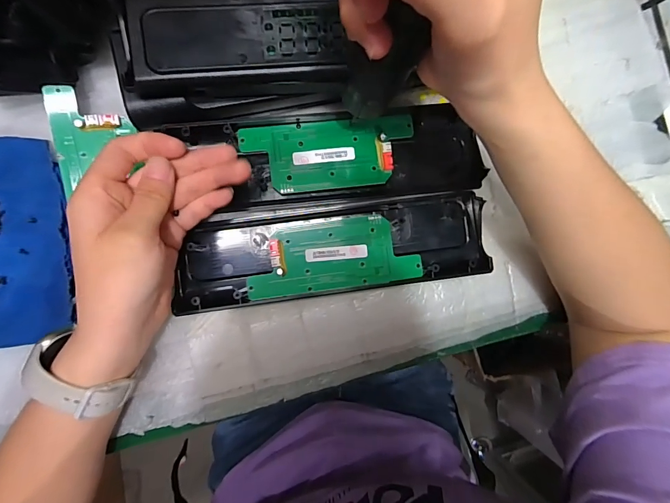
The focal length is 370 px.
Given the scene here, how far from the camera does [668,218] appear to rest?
32.4 centimetres

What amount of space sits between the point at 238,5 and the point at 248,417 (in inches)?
16.69

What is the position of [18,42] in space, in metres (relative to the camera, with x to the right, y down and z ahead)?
(-0.211, -0.140, 0.247)

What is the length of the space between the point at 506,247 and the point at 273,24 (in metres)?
0.247

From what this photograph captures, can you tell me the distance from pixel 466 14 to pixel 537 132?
85 millimetres

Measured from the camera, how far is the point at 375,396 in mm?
464

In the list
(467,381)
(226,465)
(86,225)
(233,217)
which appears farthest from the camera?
(467,381)

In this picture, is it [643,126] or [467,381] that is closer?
[643,126]

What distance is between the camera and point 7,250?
27.7cm

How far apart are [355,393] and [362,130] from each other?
1.078 ft

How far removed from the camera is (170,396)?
0.286 meters

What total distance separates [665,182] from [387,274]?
0.263 meters

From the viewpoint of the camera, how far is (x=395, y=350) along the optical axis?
0.311 m

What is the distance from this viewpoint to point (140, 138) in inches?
9.02

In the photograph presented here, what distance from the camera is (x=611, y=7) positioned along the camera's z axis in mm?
319

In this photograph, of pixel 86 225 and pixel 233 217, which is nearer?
pixel 86 225

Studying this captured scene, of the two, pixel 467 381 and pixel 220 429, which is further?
pixel 467 381

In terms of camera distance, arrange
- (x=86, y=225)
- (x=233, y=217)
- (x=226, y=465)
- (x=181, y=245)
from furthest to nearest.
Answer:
1. (x=226, y=465)
2. (x=233, y=217)
3. (x=181, y=245)
4. (x=86, y=225)

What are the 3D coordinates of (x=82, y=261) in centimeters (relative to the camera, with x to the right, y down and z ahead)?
(-14.2, 0.5, 20.8)

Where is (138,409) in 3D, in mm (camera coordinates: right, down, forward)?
(-154, 124, 290)

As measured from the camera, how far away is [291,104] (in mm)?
291

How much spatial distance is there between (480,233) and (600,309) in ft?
0.320

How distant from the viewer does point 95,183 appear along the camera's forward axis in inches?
8.28
